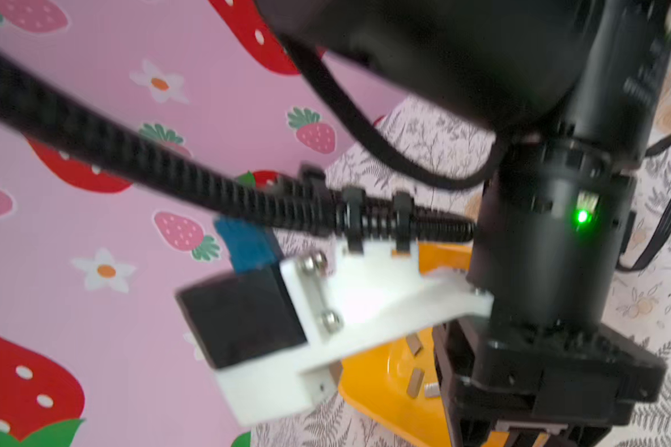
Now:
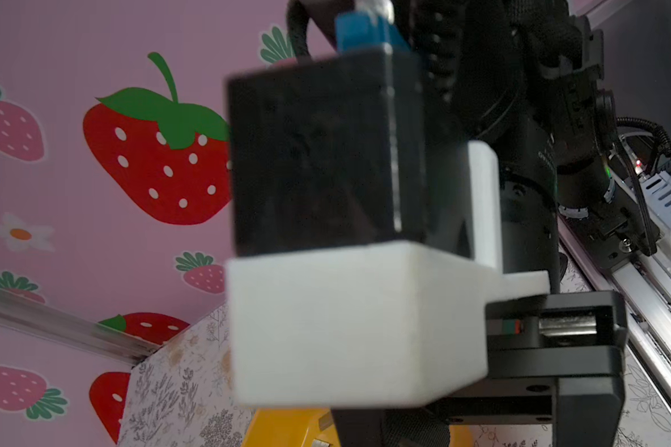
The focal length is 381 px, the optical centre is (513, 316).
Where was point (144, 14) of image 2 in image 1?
out of view
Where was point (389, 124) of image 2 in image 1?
moved
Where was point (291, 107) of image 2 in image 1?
moved
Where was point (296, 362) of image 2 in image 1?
moved
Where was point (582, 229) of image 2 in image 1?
out of view
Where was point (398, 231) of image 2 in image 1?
moved
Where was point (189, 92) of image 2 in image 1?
out of view
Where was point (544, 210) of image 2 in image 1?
moved
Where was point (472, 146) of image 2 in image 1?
moved
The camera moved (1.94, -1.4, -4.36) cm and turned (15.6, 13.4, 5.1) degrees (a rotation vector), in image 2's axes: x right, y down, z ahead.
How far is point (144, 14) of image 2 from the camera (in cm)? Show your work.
Same point in image 1: out of view, so can't triangulate
Depth by eye ≈ 41.5 cm
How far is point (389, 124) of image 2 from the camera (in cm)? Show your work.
Same point in image 1: it moved, so can't triangulate
Depth by eye ≈ 4.7 cm
